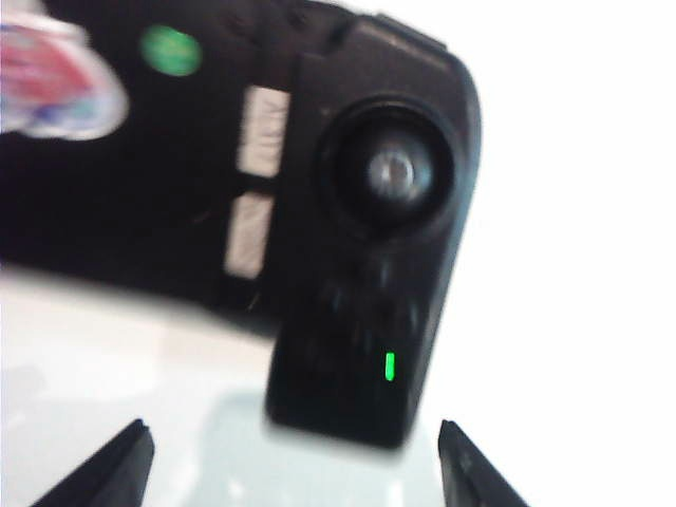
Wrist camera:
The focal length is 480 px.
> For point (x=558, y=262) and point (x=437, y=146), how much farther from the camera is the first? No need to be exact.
by 5 centimeters
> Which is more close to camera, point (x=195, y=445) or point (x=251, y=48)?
Point (x=251, y=48) is closest.
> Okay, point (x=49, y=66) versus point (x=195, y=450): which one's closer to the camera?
That would be point (x=49, y=66).
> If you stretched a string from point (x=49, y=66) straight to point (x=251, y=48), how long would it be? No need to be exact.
About 5 centimeters apart.
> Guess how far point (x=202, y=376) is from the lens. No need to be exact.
I'd say 17 centimeters.
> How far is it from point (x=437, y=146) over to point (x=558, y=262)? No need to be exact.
Approximately 7 centimeters.
